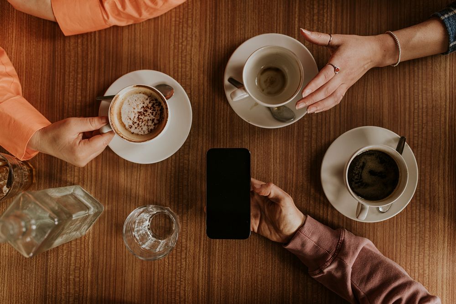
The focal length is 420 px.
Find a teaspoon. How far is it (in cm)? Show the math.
Position in the image: (158, 87)
Endpoints: (95, 98), (173, 90)
Apparent size = √((173 − 95)² + (98 − 90)²) = 78 px
Physical size ≈ 12.6 cm
Distance from the camera = focal length × physical size / apparent size = 420 × 12.6 / 78 = 67.8 cm
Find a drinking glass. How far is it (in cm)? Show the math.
Position in the image: (151, 232)
Endpoints: (128, 249), (174, 213)
Apparent size = √((174 − 128)² + (249 − 213)²) = 58 px
Physical size ≈ 9.8 cm
Distance from the camera = focal length × physical size / apparent size = 420 × 9.8 / 58 = 71.0 cm
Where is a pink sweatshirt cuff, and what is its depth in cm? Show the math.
Position in the image: (315, 244)
Endpoints: (285, 247), (341, 242)
Apparent size = √((341 − 285)² + (247 − 242)²) = 56 px
Physical size ≈ 9.1 cm
Distance from the camera = focal length × physical size / apparent size = 420 × 9.1 / 56 = 68.2 cm
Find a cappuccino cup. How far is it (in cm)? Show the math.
Position in the image: (375, 177)
Endpoints: (355, 215), (391, 148)
Apparent size = √((391 − 355)² + (215 − 148)²) = 76 px
Physical size ≈ 11.9 cm
Distance from the camera = focal length × physical size / apparent size = 420 × 11.9 / 76 = 65.8 cm
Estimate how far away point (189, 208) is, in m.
0.70
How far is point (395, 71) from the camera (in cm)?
69.0
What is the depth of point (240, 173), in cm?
62.5
